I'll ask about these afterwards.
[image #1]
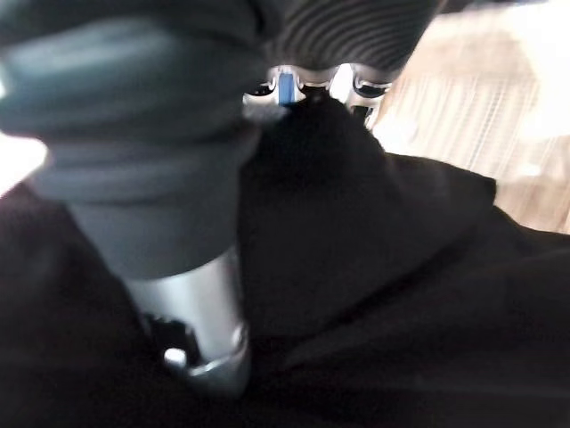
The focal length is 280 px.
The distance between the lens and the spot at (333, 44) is 7.6cm.
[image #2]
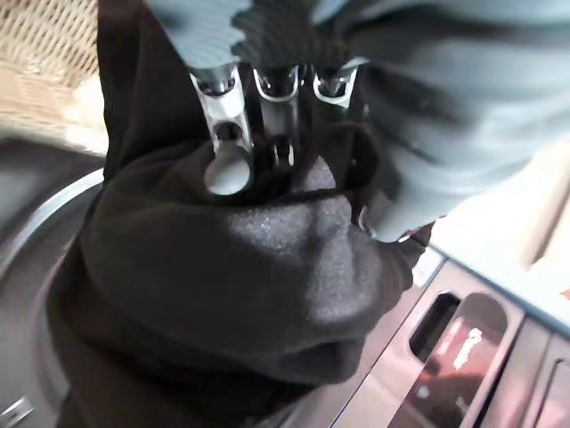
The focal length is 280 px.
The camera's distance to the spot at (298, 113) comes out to 11.3cm.
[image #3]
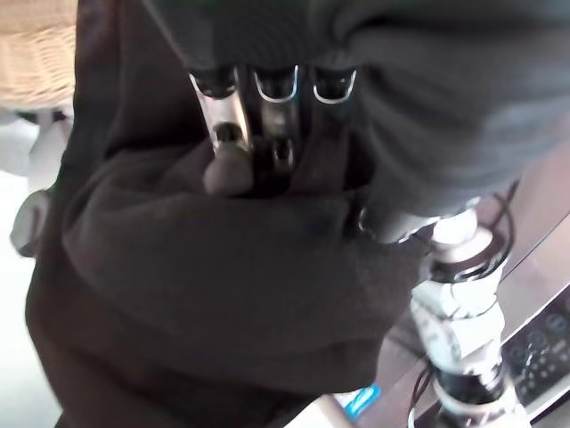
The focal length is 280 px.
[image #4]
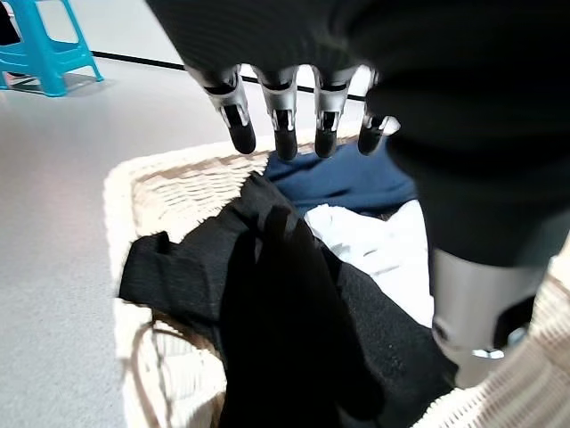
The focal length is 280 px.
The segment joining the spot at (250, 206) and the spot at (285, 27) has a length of 18.2cm.
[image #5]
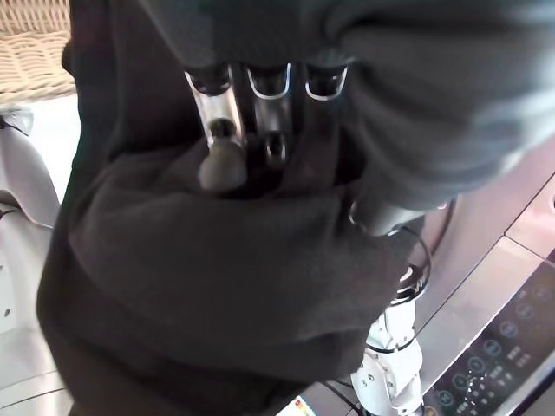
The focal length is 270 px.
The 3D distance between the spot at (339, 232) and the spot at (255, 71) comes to 6.4cm.
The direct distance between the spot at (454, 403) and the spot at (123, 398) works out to 30.8cm.
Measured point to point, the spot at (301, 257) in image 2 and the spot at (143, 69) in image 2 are 11.8cm apart.
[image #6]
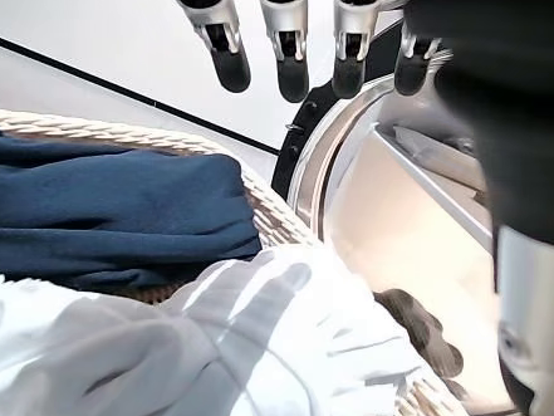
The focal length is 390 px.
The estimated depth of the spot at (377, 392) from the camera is 23.2cm.
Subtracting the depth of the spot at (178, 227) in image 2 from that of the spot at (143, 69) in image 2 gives 3.0cm.
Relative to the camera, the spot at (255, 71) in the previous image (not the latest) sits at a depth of 9.4cm.
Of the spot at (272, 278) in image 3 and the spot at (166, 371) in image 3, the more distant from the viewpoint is the spot at (166, 371) in image 3.
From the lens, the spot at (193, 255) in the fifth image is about 10.2cm away.
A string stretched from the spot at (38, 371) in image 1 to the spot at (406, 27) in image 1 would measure 13.2cm.
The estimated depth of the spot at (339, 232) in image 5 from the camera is 10.1cm.
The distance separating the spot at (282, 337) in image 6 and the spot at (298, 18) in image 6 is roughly 14.8cm.
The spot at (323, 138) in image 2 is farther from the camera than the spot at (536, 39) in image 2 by 7.4cm.
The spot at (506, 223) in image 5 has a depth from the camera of 26.3cm.
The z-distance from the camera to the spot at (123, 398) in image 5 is 12.1cm.
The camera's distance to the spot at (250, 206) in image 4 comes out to 24.2cm.
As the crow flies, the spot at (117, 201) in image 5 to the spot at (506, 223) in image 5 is 32.0cm.
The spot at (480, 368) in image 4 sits 8.8cm from the camera.
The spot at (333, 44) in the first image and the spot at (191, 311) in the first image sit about 8.4cm from each other.
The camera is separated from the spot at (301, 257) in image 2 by 10.6cm.
